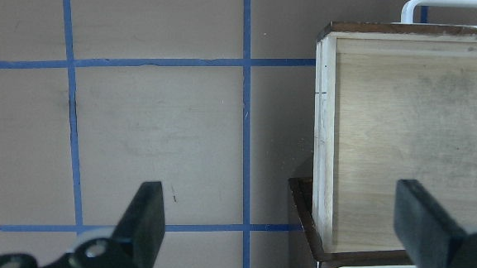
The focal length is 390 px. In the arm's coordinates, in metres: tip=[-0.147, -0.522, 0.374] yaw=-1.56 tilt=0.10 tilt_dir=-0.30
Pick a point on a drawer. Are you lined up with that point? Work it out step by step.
Drawer: at (410, 142)
Going straight down, the gripper lands at: (257, 89)
Error right in the image ≈ 0.162 m
Error up in the image ≈ -0.049 m
Image right, in the arm's axes = (cos(yaw), sin(yaw)) = (cos(-1.56), sin(-1.56)) = (0.011, -1.000)
Image up, in the arm's axes = (-sin(yaw), cos(yaw)) = (1.000, 0.011)
Move = error right × image right + error up × image up = 0.162 × (0.011, -1.000) + (-0.049) × (1.000, 0.011) = (-0.047, -0.163) m
Target = tip + move = (-0.147, -0.522) + (-0.047, -0.163) = (-0.194, -0.685) m
Distance to move = √((-0.047)² + (-0.163)²) = 0.170 m
Lined up (within 0.02 m)? 0.170 ≥ 0.02, so no
